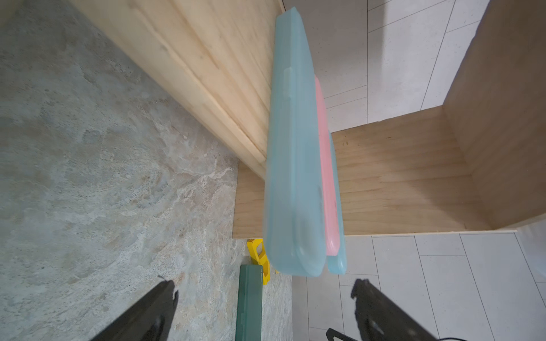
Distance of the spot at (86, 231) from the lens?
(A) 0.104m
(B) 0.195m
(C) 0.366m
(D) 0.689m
B
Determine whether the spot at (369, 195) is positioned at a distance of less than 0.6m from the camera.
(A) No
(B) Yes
B
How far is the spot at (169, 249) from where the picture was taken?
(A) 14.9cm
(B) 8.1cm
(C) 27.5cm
C
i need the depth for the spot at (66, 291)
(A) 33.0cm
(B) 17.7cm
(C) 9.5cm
B
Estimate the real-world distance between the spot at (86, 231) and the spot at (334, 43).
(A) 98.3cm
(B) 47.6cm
B
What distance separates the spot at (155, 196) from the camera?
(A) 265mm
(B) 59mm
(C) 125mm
A
